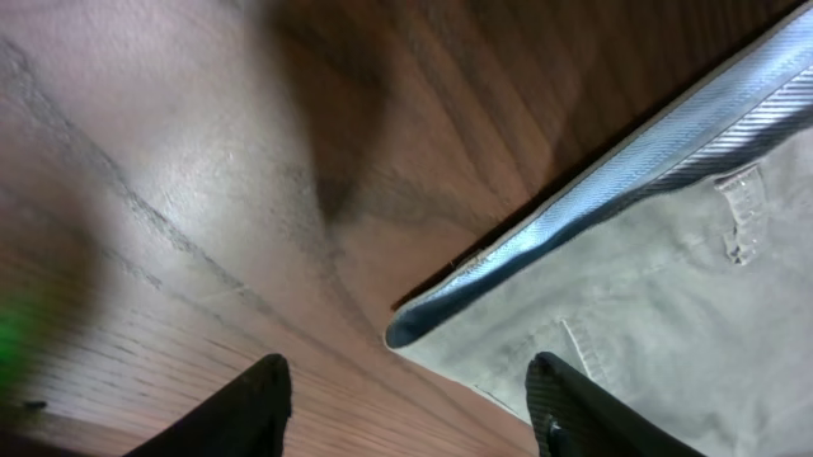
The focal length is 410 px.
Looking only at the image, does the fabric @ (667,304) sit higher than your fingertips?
yes

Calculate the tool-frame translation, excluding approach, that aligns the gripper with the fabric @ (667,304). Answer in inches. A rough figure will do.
4 inches right; 1 inch down

